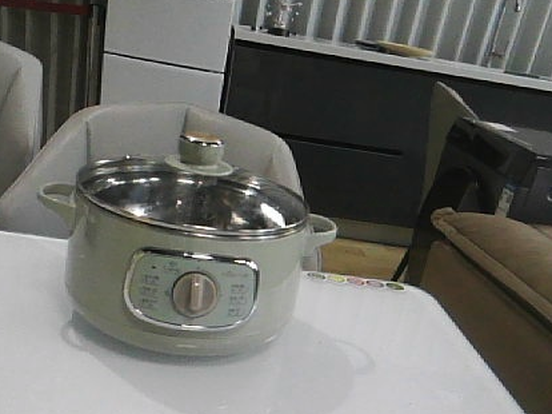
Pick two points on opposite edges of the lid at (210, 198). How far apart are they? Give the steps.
Actual size ≈ 22.9 cm
Opposite edges: (78, 182), (307, 211)
Apparent size = √((307 - 78)² + (211 - 182)²) = 231 px
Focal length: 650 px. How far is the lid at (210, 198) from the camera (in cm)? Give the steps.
Distance from the camera = focal length × actual size / apparent size = 650 × 22.9 / 231 = 64.4 cm
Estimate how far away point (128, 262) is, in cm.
58.4
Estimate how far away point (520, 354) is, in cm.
131.0
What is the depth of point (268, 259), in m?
0.605
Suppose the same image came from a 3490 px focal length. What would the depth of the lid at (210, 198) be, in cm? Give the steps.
Distance from the camera = focal length × actual size / apparent size = 3490 × 22.9 / 231 = 346.0 cm
